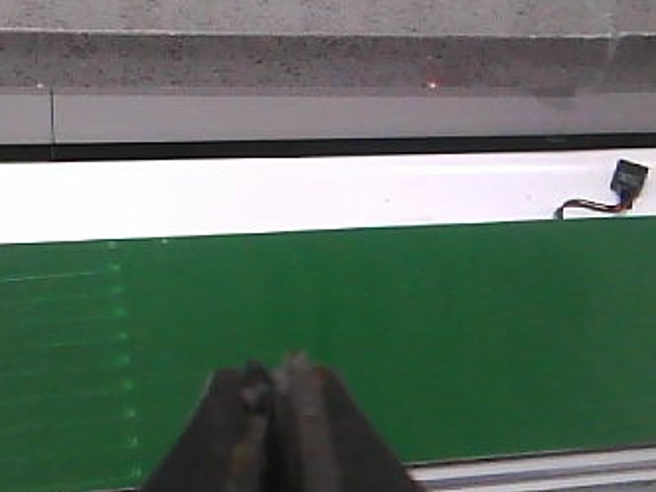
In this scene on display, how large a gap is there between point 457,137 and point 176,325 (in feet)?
1.118

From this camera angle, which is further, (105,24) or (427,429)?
(105,24)

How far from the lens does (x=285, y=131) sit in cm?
66.5

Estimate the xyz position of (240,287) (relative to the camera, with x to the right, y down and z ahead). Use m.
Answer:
(-0.041, 0.019, 0.448)

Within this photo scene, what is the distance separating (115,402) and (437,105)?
1.217 ft

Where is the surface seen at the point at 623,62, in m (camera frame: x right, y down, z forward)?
(0.202, -0.127, 0.678)

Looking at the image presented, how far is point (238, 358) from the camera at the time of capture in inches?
16.21

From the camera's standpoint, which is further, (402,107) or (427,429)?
(402,107)

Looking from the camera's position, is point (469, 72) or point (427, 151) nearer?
point (469, 72)

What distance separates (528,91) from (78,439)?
0.431 meters

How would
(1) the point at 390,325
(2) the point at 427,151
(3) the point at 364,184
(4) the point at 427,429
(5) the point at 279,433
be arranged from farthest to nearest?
1. (2) the point at 427,151
2. (3) the point at 364,184
3. (1) the point at 390,325
4. (4) the point at 427,429
5. (5) the point at 279,433

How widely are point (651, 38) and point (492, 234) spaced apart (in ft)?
0.829

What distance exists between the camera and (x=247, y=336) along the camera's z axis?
0.423 meters

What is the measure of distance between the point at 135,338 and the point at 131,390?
3.0cm

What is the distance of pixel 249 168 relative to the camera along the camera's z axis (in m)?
0.648

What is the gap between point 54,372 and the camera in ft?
1.288

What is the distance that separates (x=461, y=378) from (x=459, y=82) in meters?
0.294

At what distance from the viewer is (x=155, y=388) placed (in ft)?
1.290

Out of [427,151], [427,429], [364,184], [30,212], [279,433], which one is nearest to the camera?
[279,433]

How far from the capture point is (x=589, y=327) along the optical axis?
0.455m

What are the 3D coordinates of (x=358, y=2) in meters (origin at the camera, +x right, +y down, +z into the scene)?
(0.021, -0.165, 0.654)

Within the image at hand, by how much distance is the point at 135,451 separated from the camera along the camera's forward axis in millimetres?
366

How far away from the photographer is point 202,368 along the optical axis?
0.404m
